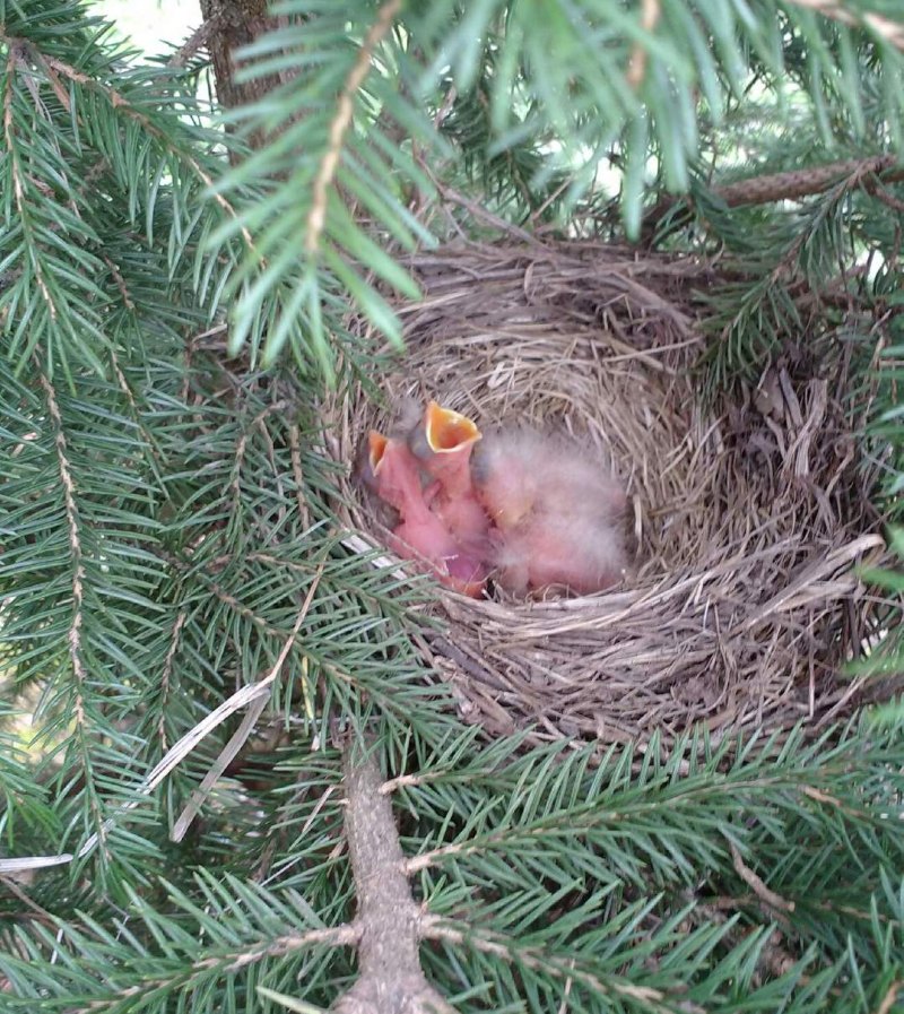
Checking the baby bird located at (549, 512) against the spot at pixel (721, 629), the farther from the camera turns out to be the baby bird located at (549, 512).
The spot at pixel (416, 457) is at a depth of 11.9 in.
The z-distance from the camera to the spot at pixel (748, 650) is 10.5 in.
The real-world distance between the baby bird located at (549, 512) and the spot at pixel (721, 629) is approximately 2.5 in.
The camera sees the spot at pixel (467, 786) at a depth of 8.5 in.
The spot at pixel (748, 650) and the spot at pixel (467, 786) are 3.1 in apart.
